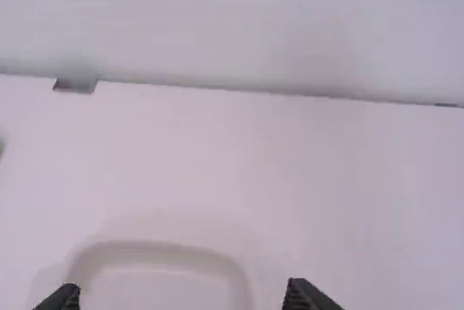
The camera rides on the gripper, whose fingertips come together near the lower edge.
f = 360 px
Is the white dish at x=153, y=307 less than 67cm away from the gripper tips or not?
Yes.

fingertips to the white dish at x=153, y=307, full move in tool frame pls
Left by 3.1cm, down by 21.3cm, forward by 19.7cm.

